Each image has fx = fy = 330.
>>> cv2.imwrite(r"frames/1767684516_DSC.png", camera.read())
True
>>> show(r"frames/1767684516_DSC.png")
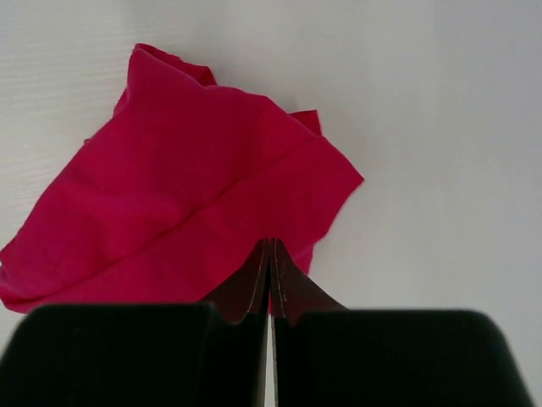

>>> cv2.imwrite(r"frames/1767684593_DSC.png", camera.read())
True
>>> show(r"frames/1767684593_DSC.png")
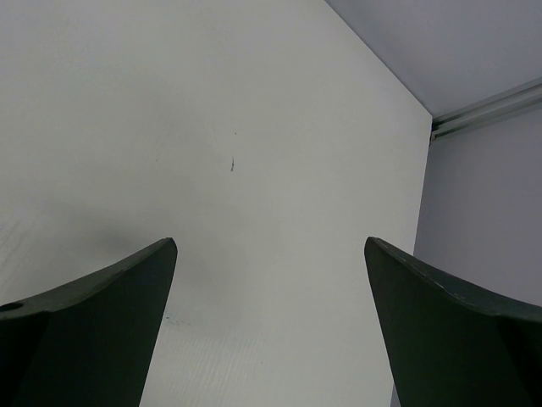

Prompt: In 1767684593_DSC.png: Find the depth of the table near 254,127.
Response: around 0.333 m

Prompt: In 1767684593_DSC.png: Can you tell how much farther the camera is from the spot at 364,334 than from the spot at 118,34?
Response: around 0.105 m

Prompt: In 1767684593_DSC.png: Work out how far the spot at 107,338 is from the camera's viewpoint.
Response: around 0.091 m

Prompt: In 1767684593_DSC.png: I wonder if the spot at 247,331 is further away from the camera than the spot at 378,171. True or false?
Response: false

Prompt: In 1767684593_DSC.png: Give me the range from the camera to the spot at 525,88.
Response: around 0.481 m

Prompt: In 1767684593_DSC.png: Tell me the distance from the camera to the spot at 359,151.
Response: around 0.423 m

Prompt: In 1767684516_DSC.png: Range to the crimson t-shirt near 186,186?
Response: around 0.196 m

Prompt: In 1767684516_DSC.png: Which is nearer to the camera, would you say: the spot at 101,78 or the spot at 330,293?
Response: the spot at 101,78

